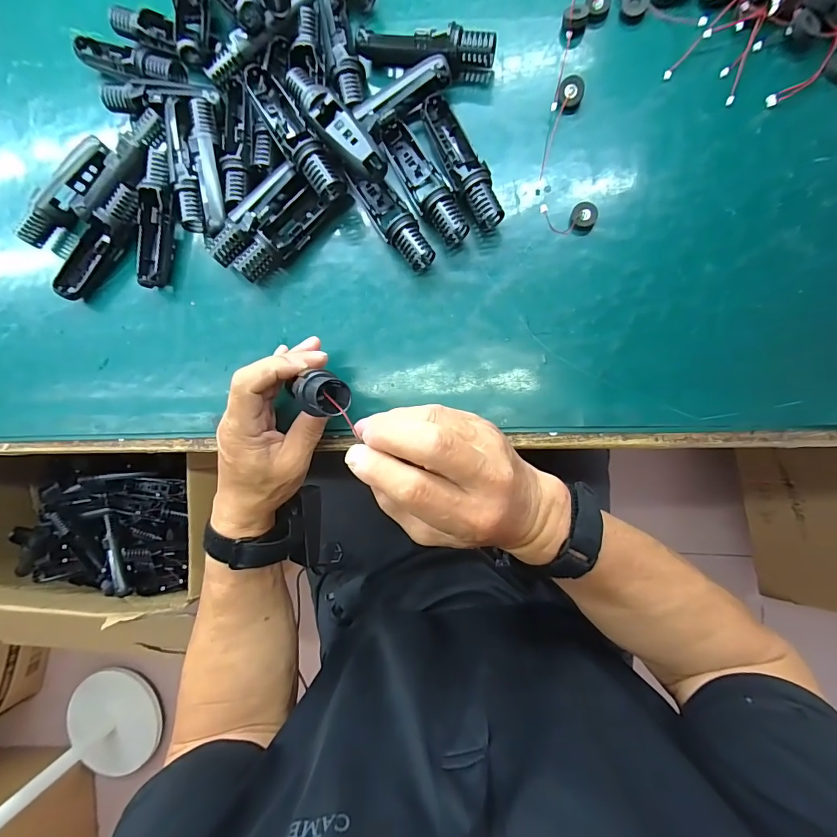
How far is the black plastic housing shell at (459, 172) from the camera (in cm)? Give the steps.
Opposite edges: (428, 97), (497, 226)
Actual size ≈ 12.4 cm
Size in pixels = √((497 − 428)² + (226 − 97)²) = 146 px
Focal length ≈ 410 px
Distance from the camera = focal length × actual size / size in pixels = 410 × 12.4 / 146 = 34.8 cm
